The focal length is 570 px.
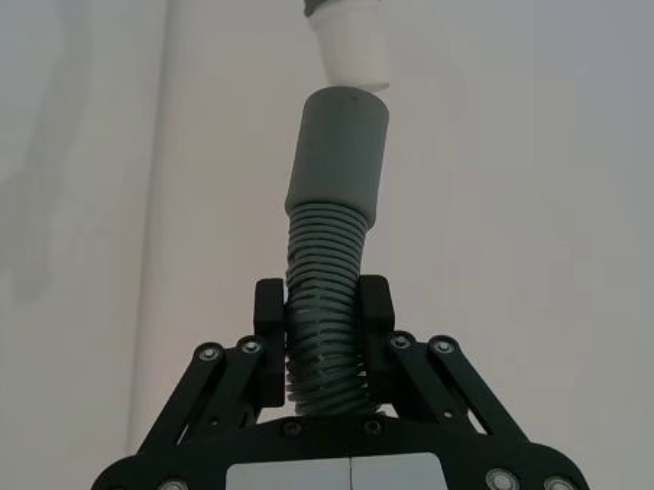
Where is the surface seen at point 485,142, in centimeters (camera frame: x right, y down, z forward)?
(11.4, -7.4, 41.6)

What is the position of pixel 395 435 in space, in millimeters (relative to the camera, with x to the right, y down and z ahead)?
(14, 38, 116)

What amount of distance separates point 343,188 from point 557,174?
0.29m

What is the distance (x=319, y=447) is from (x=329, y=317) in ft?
0.17

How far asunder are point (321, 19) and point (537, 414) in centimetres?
32.5

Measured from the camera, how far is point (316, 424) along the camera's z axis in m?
0.12

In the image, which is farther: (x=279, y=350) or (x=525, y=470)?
(x=279, y=350)

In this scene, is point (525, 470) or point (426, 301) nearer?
point (525, 470)

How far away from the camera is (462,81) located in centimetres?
42.1

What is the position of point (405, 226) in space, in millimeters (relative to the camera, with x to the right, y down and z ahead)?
(56, -14, 409)

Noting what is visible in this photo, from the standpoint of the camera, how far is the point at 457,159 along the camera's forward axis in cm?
41.4

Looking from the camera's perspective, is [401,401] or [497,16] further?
[497,16]

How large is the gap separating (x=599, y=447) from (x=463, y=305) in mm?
134

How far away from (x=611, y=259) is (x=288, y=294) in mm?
325

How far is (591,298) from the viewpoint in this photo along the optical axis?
40.8cm

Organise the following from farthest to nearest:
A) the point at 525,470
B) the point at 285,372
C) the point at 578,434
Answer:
the point at 578,434 → the point at 285,372 → the point at 525,470

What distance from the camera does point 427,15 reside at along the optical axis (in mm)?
423

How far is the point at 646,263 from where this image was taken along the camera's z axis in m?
0.41

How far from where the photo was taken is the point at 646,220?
414 millimetres

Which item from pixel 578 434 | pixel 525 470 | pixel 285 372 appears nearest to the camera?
pixel 525 470

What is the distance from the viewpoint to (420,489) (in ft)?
0.34

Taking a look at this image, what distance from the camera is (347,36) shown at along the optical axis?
18.0 cm

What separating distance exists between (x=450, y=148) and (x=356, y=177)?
26.0cm
